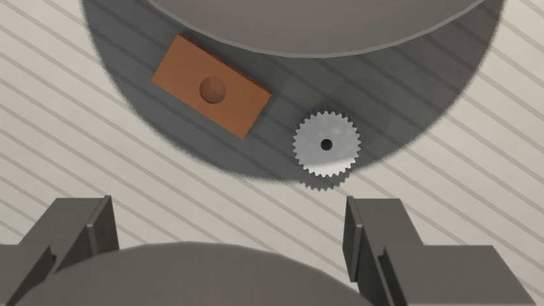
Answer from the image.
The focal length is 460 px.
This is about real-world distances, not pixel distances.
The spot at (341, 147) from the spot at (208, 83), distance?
Approximately 0.09 m.

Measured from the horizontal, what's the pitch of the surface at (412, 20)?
Approximately 66 degrees.

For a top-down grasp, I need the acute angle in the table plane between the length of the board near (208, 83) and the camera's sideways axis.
Approximately 33 degrees.

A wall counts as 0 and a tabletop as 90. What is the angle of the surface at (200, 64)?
Approximately 90 degrees.

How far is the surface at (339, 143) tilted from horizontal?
Approximately 0 degrees.

